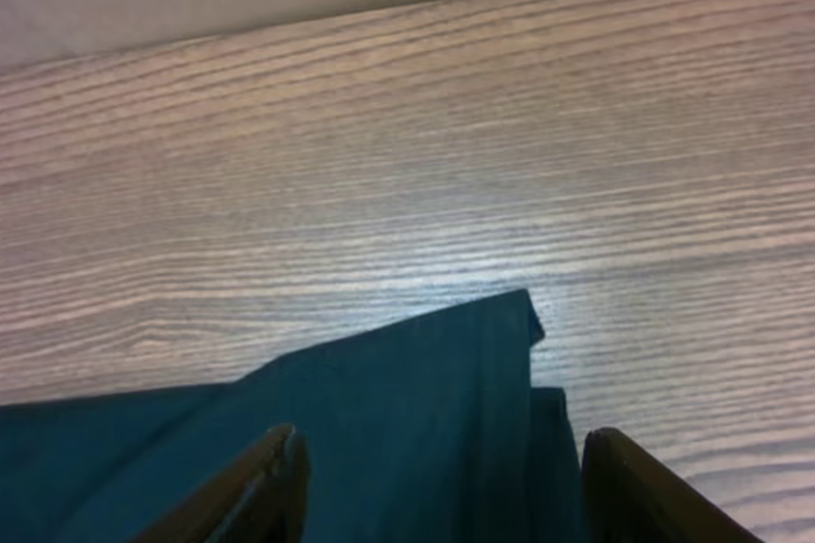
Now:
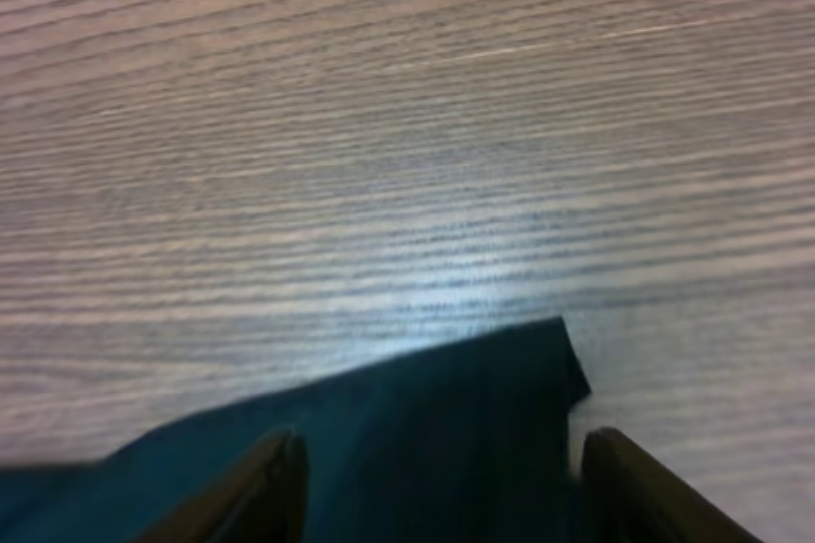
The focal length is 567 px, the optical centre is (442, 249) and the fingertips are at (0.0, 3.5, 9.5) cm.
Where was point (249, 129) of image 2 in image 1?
[327, 173]
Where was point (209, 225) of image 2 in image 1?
[303, 234]
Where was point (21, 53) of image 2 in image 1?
[174, 122]
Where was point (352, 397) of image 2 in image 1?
[380, 346]
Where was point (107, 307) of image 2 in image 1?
[238, 286]
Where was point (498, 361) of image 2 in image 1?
[484, 319]
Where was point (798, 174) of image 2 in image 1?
[678, 202]
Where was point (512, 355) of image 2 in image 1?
[493, 315]
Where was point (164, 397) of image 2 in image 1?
[277, 343]
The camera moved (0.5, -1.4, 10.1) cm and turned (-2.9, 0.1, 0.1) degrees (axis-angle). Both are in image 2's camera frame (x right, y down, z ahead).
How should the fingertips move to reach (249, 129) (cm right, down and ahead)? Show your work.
Match in image 1: (327, 173)
Lens distortion: small
Corrected for the turn = (327, 173) rotated by (2.9, -0.1, -0.1) degrees = (325, 144)
Shift in x = 325 - 249 = 76 px
Pixels from centre = 325 - 442 = -117 px
Depth = (focal length · move right - pixels from centre · move ahead) / shift = (567 · 0.5 - (-117) · 10.1) / 76 = (283.5 - (-1181.7)) / 76 = 1465.2 / 76 = 19.3 cm
Right of the camera = (x - centre x) · depth / focal length = (249 - 442) · 19.3 / 567 = -6.6 cm
Down from the camera = (y - centre y) · depth / focal length = (129 - 249) · 19.3 / 567 = -4.1 cm
From the fingertips = (right, down, depth) - fingertips = (-6.6, -4.1, 19.3) - (0.0, 3.5, 9.5) = (-6.6, -7.6, 9.8) cm
Is that point where the fingertips would close? no
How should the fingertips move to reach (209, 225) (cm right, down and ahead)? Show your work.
Match in image 1: (303, 234)
Lens distortion: small
Corrected for the turn = (303, 234) rotated by (2.9, -0.1, -0.1) degrees = (302, 205)
Shift in x = 302 - 209 = 93 px
Pixels from centre = 302 - 442 = -140 px
Depth = (focal length · move right - pixels from centre · move ahead) / shift = (567 · 0.5 - (-140) · 10.1) / 93 = (283.5 - (-1414)) / 93 = 1697.5 / 93 = 18.3 cm
Right of the camera = (x - centre x) · depth / focal length = (209 - 442) · 18.3 / 567 = -7.5 cm
Down from the camera = (y - centre y) · depth / focal length = (225 - 249) · 18.3 / 567 = -0.8 cm
From the fingertips = (right, down, depth) - fingertips = (-7.5, -0.8, 18.3) - (0.0, 3.5, 9.5) = (-7.5, -4.3, 8.8) cm
Is that point where the fingertips would close? no
